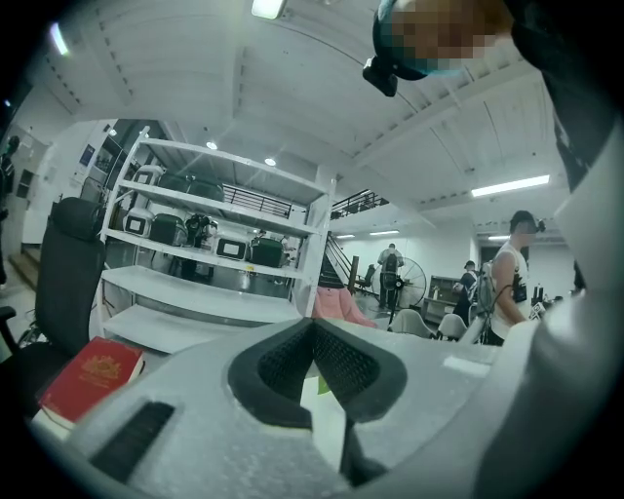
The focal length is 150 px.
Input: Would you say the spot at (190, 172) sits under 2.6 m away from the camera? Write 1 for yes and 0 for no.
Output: 1
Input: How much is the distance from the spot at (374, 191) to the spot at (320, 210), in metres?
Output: 1.50 m
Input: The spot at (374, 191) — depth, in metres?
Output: 2.53 m
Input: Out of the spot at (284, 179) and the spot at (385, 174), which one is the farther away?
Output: the spot at (385, 174)
